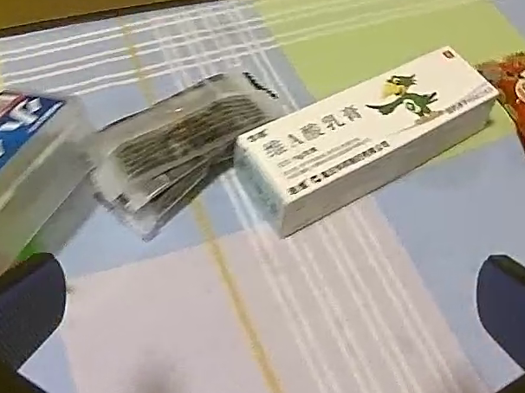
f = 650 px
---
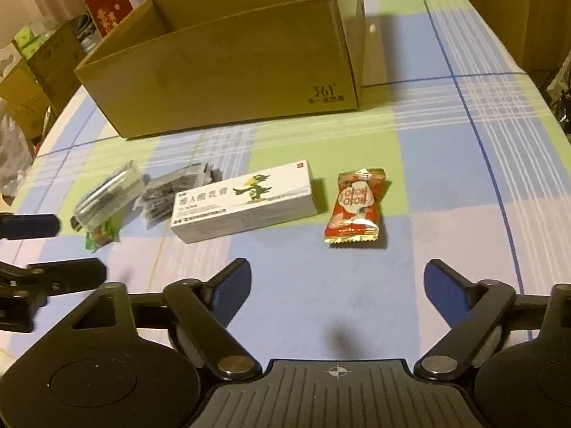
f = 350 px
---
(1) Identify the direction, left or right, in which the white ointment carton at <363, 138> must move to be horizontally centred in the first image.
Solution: left
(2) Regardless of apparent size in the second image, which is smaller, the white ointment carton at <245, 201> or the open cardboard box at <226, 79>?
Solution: white ointment carton
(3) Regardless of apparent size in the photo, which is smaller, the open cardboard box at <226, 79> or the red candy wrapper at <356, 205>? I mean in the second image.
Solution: red candy wrapper
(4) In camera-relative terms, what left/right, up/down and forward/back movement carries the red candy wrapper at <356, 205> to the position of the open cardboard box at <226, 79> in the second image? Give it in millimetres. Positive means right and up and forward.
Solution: -124, 121, 68
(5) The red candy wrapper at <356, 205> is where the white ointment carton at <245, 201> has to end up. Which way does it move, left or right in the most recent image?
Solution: right
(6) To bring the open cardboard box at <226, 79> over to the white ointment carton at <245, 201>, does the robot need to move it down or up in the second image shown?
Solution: down
